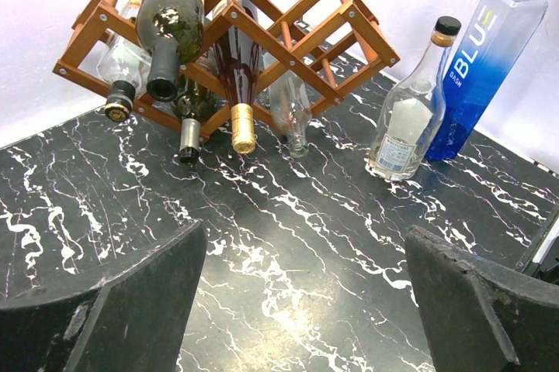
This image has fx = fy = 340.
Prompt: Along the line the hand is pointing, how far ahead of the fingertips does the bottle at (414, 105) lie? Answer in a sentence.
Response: The bottle at (414, 105) is 0.302 meters ahead.

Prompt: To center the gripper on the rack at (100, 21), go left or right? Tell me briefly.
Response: The rack? left.

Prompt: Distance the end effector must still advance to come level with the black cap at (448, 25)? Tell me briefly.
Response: Approx. 0.312 meters.

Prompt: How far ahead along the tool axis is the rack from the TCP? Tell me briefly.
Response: Around 0.328 meters forward.

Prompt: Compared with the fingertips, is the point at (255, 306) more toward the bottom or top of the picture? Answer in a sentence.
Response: The point at (255, 306) is nearer the bottom of the picture than the fingertips.

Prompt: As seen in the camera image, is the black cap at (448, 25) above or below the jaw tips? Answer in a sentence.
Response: In the camera image, the black cap at (448, 25) is above the jaw tips.

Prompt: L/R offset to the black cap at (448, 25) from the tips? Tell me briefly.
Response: For the black cap at (448, 25): 0.165 meters to the right.

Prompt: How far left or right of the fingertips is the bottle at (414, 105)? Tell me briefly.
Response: About 0.148 meters to the right, I think.

